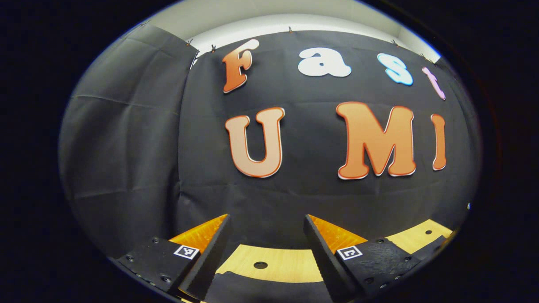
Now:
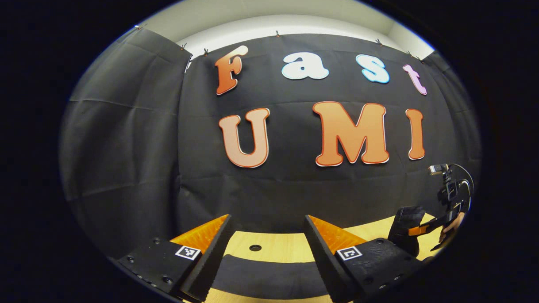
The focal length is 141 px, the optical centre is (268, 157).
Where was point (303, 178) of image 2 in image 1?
[322, 192]
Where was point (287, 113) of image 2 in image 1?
[305, 114]
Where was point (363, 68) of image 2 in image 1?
[386, 67]
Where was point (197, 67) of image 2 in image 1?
[203, 63]
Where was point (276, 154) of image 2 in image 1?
[291, 162]
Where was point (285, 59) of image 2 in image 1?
[301, 54]
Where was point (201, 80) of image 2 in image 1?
[207, 77]
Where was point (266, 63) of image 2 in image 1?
[279, 58]
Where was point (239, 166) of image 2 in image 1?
[247, 175]
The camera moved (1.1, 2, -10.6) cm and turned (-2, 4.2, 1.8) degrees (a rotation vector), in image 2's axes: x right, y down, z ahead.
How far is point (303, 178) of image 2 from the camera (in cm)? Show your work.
Match in image 1: (322, 192)
Lens distortion: too large to triangulate
Depth by eye ≈ 61.1 cm
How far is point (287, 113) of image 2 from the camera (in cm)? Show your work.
Match in image 1: (305, 114)
Lens distortion: too large to triangulate
Depth by eye ≈ 60.1 cm
